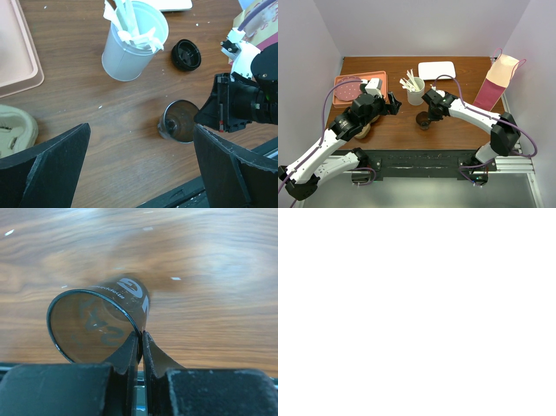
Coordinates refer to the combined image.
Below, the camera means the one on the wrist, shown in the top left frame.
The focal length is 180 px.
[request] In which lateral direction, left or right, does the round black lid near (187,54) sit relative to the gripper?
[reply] right
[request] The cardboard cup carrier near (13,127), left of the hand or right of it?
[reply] left
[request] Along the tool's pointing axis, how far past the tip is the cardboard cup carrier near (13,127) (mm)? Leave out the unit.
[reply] 90
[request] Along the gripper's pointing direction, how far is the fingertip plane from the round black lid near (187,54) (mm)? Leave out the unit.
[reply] 367
